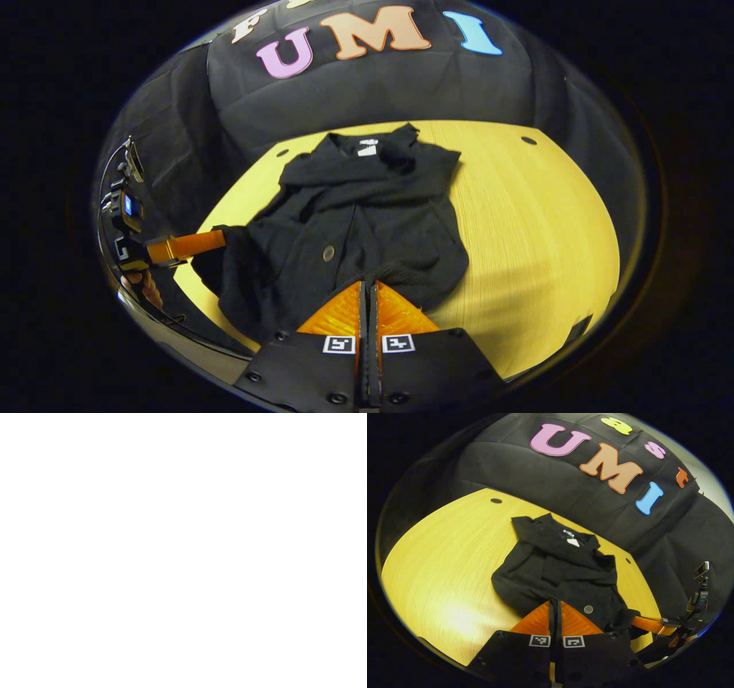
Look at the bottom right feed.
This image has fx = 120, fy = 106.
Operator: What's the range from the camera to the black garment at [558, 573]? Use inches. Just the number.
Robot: 10.1
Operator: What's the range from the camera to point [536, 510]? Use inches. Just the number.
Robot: 20.9
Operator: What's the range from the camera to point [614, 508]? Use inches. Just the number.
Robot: 24.8
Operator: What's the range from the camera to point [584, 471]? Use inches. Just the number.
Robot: 19.4
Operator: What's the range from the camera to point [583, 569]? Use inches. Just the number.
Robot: 11.6
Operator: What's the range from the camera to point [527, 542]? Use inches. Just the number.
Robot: 11.0
